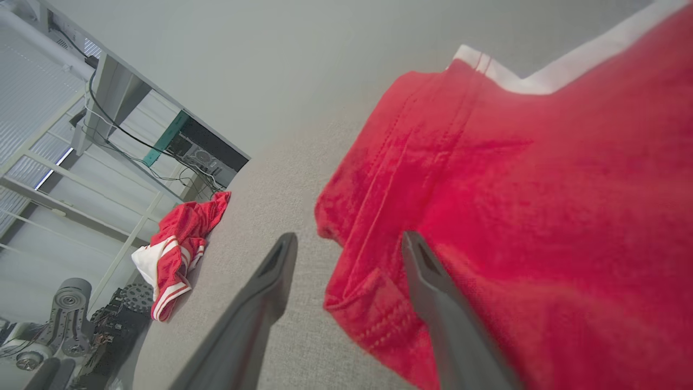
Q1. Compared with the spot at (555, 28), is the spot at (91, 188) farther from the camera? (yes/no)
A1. Yes

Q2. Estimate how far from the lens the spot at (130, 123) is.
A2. Around 180.4 cm

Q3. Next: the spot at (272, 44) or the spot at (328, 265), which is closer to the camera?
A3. The spot at (328, 265)

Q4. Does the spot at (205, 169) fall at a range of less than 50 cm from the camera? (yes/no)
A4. No

